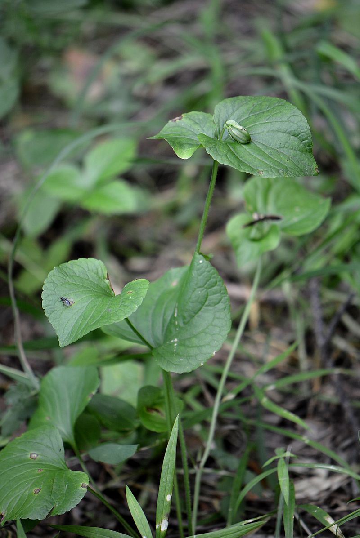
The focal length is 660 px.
Between the plant stem @ (x=220, y=393) and the heart-shaped leaf @ (x=263, y=131), the nearer to the camera turns out to be the heart-shaped leaf.
Relative to the camera, the spot at pixel (x=249, y=131) sits at a depth of twenty-five centimetres.
Seen from the camera, the large green leaf @ (x=182, y=317) lies at a depth of twenty-six centimetres.
Out of the spot at pixel (x=272, y=193) and the spot at pixel (x=285, y=151), the one further from the camera is the spot at pixel (x=272, y=193).
The spot at pixel (x=246, y=120) sits twenty-five centimetres from the camera.
The distance separating the large green leaf @ (x=182, y=317) and the plant stem @ (x=220, y=393) is roughly five centimetres.
The estimated distance from the heart-shaped leaf @ (x=263, y=131) to the spot at pixel (x=272, y=193) is eight centimetres.
